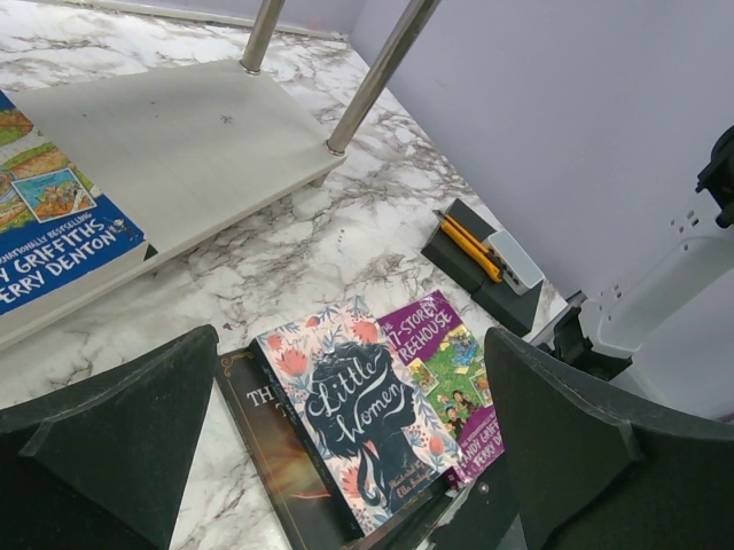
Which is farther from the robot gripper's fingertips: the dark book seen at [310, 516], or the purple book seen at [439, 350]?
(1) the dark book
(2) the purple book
(2)
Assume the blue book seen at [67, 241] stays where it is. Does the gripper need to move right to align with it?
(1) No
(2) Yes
(1)
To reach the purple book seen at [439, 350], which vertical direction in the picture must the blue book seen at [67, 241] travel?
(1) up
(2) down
(2)
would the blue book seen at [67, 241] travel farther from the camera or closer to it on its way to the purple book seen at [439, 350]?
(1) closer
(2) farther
(2)
